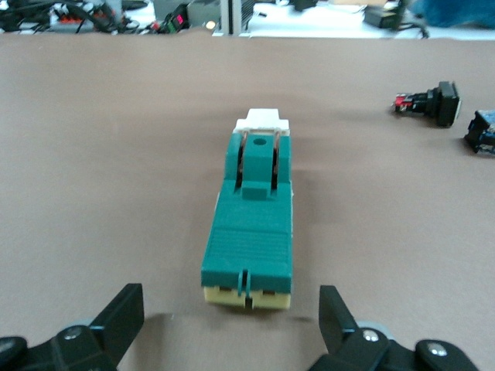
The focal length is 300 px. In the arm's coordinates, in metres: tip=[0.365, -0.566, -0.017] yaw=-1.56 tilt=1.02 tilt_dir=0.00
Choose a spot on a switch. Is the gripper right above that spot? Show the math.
Switch: pixel (251, 224)
Spot straight below the gripper: (231, 302)
Offset right in the picture: about 0.011 m
Offset up in the picture: about 0.021 m
Picture right, in the arm's axes = (cos(yaw), sin(yaw)) = (cos(-1.56), sin(-1.56)) = (0.011, -1.000)
Picture up, in the arm's axes = (-sin(yaw), cos(yaw)) = (1.000, 0.011)
Move = offset right * picture right + offset up * picture up = 0.011 * (0.011, -1.000) + 0.021 * (1.000, 0.011) = (0.021, -0.011) m
Goal = tip + move = (0.365, -0.566) + (0.021, -0.011) = (0.386, -0.577) m
Length of the move = sqrt(0.021^2 + (-0.011)^2) = 0.024 m
Lined up (within 0.02 m)? 0.024 >= 0.02, so no
